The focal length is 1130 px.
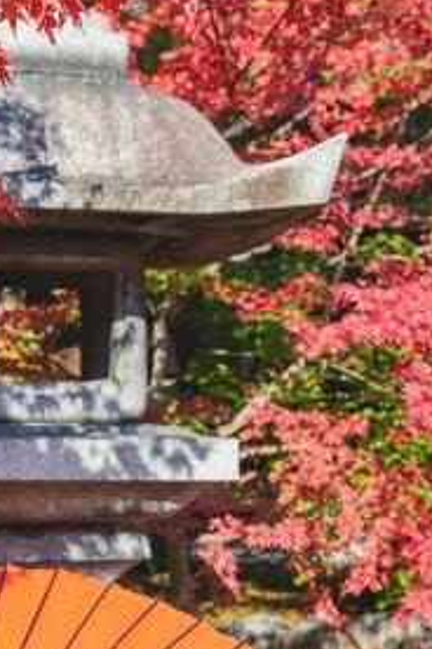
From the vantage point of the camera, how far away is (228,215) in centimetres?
386

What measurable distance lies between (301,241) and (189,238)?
3087 millimetres

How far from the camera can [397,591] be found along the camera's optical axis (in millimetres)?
9838

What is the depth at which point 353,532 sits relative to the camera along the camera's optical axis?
6.51 meters

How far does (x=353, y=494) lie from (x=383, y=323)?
45.8 inches

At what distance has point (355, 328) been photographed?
20.0ft

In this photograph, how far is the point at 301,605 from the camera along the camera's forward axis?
10.6 meters

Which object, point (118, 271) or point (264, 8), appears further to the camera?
point (264, 8)

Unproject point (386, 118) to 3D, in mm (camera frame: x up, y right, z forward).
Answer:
(1467, 1208, 8234)

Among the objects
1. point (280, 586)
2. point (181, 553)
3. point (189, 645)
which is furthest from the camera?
point (280, 586)

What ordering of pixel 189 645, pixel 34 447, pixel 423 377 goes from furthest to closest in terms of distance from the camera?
pixel 423 377 → pixel 34 447 → pixel 189 645

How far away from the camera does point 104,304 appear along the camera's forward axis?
14.1ft

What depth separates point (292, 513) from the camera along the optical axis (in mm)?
7049

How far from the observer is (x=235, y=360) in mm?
10135

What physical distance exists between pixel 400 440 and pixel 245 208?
16.0 feet

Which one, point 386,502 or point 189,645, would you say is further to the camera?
point 386,502

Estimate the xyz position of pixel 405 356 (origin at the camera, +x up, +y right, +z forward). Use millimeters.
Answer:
(-183, 1079, 6617)

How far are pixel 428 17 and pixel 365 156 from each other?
0.94 metres

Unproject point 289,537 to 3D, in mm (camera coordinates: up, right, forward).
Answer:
(-1209, 417, 6496)

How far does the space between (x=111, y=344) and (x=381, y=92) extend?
171 inches

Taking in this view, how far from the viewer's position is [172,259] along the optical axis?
4.63 metres

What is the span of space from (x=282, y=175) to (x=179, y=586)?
4.20 m

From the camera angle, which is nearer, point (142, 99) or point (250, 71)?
point (142, 99)
